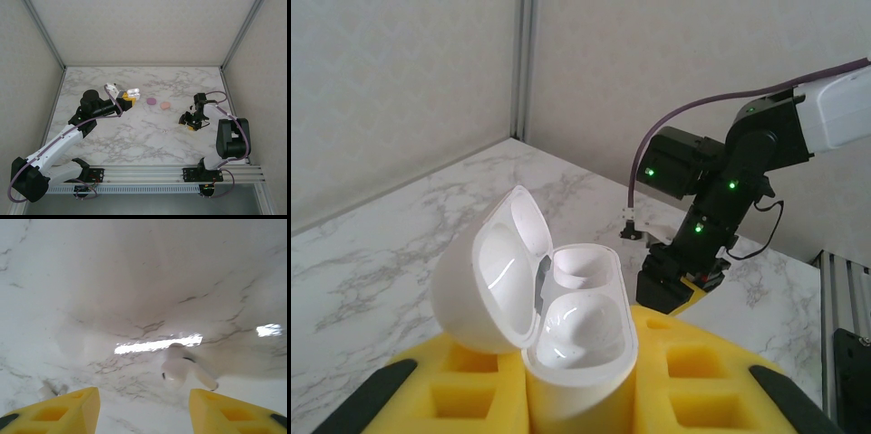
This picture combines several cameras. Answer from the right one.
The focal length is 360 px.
From where this photo was taken, how far away is the point at x=655, y=319? No need to be exact. Use a full sentence.
Answer: The point at x=655, y=319 has a depth from the camera of 8 cm.
Please compare the open white case at x=563, y=307 and the point at x=716, y=131 and say which is nearer to the camera. Use a full sentence.
Answer: Depth-wise, of the open white case at x=563, y=307 and the point at x=716, y=131, the nearer is the open white case at x=563, y=307.
Tell me how far into the scene the point at x=579, y=47 sits, measured from the camera. No need to be exact. Use a full sentence.
Answer: The range from the camera to the point at x=579, y=47 is 75 cm.
What is the depth value of the point at x=317, y=118? No need to be exact. Use a full sentence.
Answer: Seen from the camera, the point at x=317, y=118 lies at a depth of 49 cm.
What's the distance between the open white case at x=563, y=307 and the point at x=716, y=131? No need to be exact. Use a full sentence.
Answer: The estimated distance from the point at x=716, y=131 to the open white case at x=563, y=307 is 70 cm.
how far the point at x=317, y=118 from the point at x=854, y=383
No need to be exact. Use a full sentence.
Answer: The vector from the point at x=317, y=118 to the point at x=854, y=383 has a length of 79 cm.
What's the z-distance of the point at x=590, y=64 from the camera? No need to be exact. Use a full sentence.
Answer: From the viewpoint of this photo, the point at x=590, y=64 is 76 cm away.
